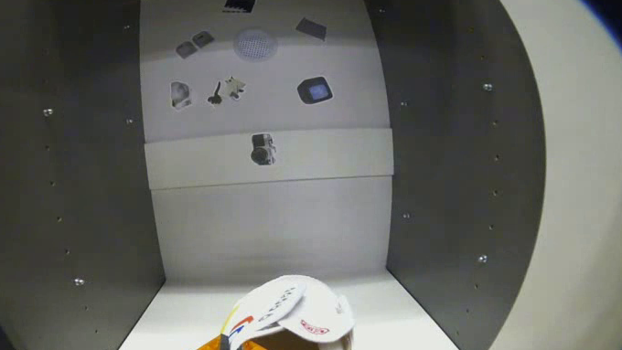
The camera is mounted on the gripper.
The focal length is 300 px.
Check whether the distance from the camera to the grey shoe cabinet at pixel 51,175 is below 6.9 centimetres.
(1) Yes (2) No

2

How far does the spot at pixel 204,143 lie from the point of view of this shot?
(1) 37.3 centimetres (2) 72.4 centimetres

1

How far into the scene is the spot at pixel 361,261, counting from the camera?
(1) 190.5 centimetres (2) 42.5 centimetres (3) 90.0 centimetres (4) 20.1 centimetres

2

From the camera, how far is the spot at pixel 396,167?
(1) 40.4 centimetres (2) 66.4 centimetres

1

What's the camera depth reading for the spot at pixel 102,28?
(1) 39.9 centimetres (2) 23.8 centimetres (3) 112.0 centimetres (4) 66.8 centimetres

2

